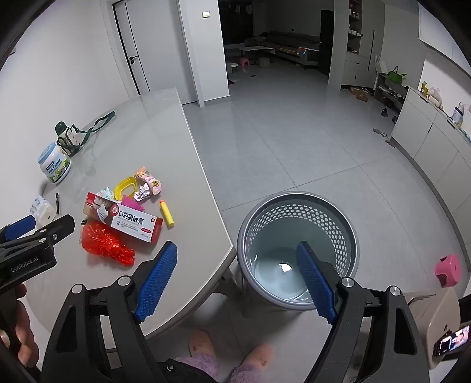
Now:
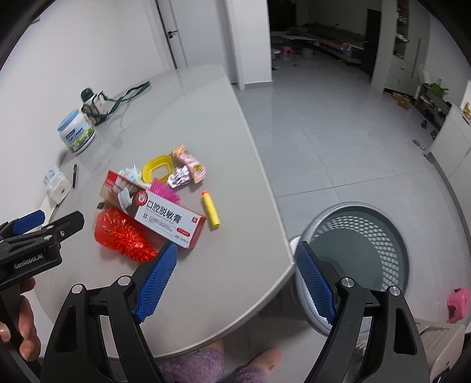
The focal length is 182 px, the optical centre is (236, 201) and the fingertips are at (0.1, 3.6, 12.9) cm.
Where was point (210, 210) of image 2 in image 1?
[166, 214]
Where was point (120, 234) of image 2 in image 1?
[101, 240]
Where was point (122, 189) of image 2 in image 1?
[99, 205]
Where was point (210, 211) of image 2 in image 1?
[166, 214]
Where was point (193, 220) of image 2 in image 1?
[152, 220]
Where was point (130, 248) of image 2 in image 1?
[109, 249]
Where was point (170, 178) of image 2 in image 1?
[135, 194]
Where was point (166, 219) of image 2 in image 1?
[133, 222]
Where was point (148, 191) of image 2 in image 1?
[119, 204]
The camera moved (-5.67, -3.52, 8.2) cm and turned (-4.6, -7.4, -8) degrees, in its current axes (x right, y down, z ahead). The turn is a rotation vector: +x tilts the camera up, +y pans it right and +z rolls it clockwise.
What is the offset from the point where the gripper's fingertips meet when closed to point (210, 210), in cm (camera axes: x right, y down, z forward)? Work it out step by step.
In image 1: (166, 214)
Lens distortion: small
With the camera's turn undone = (166, 214) rotated by (4.6, 7.4, 8) degrees = (192, 191)
Shift in y = 191 − 210 = -19 px
Pixels from centre = 191 − 201 = -10 px
Depth = (focal length × move down − pixels from centre × move ahead) ÷ shift = (182 × (-3.52) − (-10) × 8.2) ÷ (-19) = (-640.64 − (-82)) ÷ (-19) = -558.64 ÷ (-19) = 29.4 cm
Right of the camera ≈ -4.3 cm
Down from the camera ≈ 1.6 cm
Offset = (right, down, depth) − fingertips = (-4.3, 1.6, 29.4) − (0.1, 3.6, 12.9) = (-4.4, -2.0, 16.5) cm
Between the fingers? no
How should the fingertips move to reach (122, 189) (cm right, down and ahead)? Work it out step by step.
In image 1: (99, 205)
Lens distortion: too large to triangulate
Depth ≈ 26.5 cm
Right of the camera ≈ -19.5 cm
Down from the camera ≈ -2.0 cm
Offset = (right, down, depth) − fingertips = (-19.5, -2.0, 26.5) − (0.1, 3.6, 12.9) = (-19.6, -5.6, 13.6) cm
Between the fingers? no
